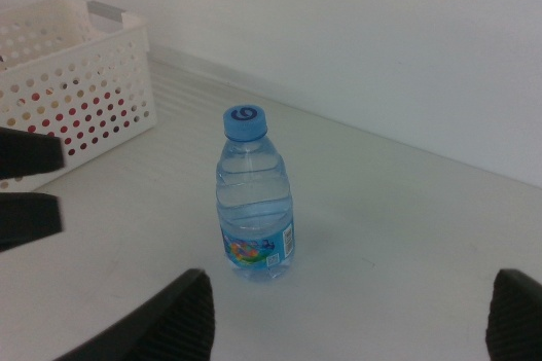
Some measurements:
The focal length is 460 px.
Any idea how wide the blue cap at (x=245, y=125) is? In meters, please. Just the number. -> 0.030
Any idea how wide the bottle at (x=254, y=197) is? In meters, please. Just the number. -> 0.058
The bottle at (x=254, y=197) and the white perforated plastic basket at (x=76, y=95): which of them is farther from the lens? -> white perforated plastic basket
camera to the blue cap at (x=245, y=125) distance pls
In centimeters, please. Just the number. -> 33.7
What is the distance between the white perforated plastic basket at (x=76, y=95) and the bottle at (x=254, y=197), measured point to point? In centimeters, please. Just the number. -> 29.1
